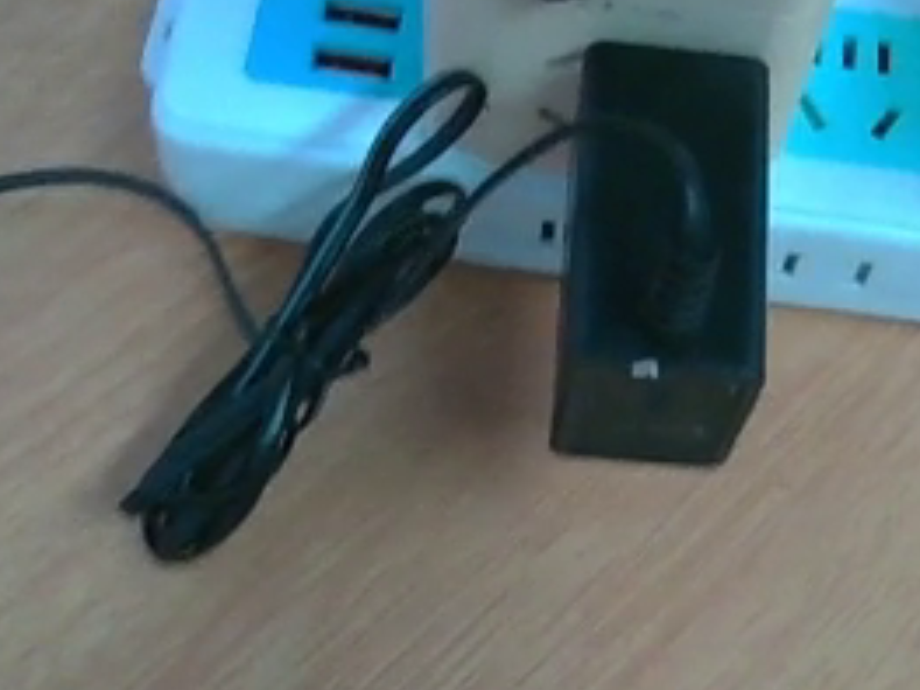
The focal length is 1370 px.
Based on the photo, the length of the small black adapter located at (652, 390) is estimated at 0.056m.
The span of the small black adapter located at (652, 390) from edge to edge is 0.025m.
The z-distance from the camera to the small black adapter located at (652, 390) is 0.177m.
